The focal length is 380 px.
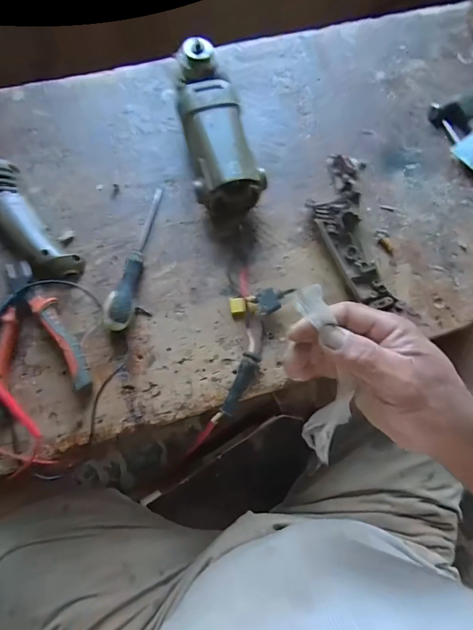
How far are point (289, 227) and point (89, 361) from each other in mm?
271

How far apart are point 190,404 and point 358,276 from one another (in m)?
0.23

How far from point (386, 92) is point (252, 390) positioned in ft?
1.48

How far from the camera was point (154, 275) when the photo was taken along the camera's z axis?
0.43 m

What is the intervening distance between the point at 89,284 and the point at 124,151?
7.30 inches

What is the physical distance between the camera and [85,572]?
416 millimetres

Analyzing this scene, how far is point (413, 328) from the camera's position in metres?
0.28

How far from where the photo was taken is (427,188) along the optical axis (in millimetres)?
481

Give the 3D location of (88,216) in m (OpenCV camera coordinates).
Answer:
(-0.174, -0.117, 0.451)

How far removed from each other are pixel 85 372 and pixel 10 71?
1191 millimetres

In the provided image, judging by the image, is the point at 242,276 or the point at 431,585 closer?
the point at 431,585

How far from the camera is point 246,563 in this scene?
0.36 m

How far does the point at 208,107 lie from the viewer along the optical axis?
0.43 metres

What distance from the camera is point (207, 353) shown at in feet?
1.34

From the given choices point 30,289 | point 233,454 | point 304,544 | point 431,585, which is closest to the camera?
point 431,585

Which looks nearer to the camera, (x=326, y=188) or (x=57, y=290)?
(x=57, y=290)

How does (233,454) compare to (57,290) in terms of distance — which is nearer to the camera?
(57,290)

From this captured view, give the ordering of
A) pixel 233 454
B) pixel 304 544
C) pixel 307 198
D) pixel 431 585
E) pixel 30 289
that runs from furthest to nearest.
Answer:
1. pixel 233 454
2. pixel 307 198
3. pixel 30 289
4. pixel 304 544
5. pixel 431 585

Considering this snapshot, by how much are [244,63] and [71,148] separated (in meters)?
0.26

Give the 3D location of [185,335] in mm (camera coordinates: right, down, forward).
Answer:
(-55, 22, 411)

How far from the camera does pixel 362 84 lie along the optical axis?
532 mm

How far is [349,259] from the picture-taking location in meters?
0.43

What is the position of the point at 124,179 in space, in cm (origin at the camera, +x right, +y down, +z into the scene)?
(-13.8, -16.7, 47.1)
